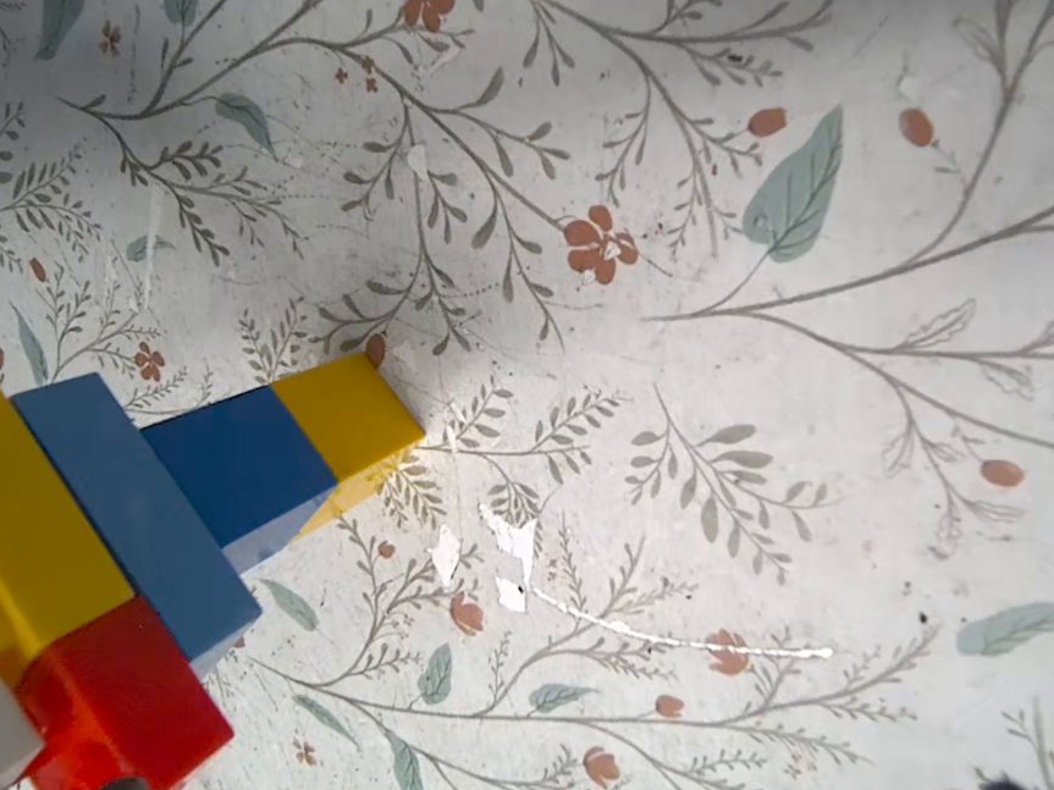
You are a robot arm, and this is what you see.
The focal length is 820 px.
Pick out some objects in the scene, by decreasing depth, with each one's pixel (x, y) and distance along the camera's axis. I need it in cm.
yellow toy brick: [345, 407]; 23.1 cm
blue toy brick: [243, 462]; 20.0 cm
blue toy brick: [130, 498]; 17.1 cm

